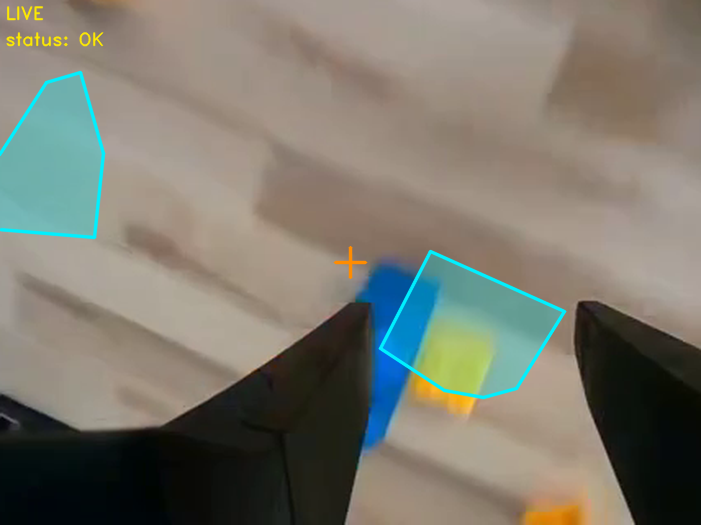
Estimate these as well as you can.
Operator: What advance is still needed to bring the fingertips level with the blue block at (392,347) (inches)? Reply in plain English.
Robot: The blue block at (392,347): 3.1 in.
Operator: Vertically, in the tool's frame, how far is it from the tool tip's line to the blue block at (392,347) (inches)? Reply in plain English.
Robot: Around 2.3 in down, I think.
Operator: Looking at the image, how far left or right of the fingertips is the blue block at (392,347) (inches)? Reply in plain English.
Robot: 1.0 in left or so.
